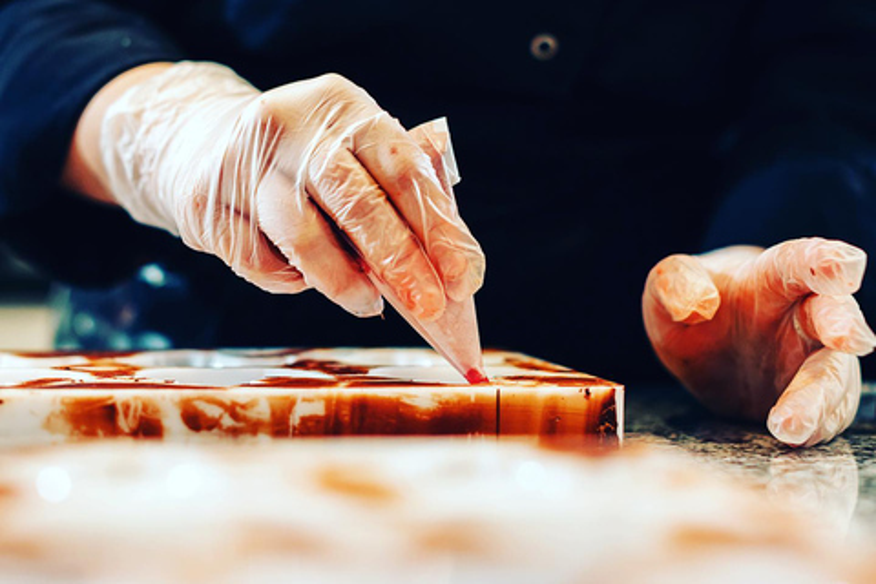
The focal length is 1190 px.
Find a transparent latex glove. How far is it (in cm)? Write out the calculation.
Pixel: (294, 187)
Edge pixels: (104, 117), (480, 256)
Size in the image = √((480 - 104)² + (256 - 117)²) = 401 px
Real size ≈ 17.6 cm
Depth = focal length × real size / size in the image = 1190 × 17.6 / 401 = 52.2 cm
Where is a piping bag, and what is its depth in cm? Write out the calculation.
Pixel: (455, 312)
Edge pixels: (427, 123), (466, 380)
Size in the image = √((466 - 427)² + (380 - 123)²) = 260 px
Real size ≈ 11.4 cm
Depth = focal length × real size / size in the image = 1190 × 11.4 / 260 = 52.2 cm
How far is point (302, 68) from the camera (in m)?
0.72
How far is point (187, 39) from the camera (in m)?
0.73
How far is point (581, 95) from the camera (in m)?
0.76
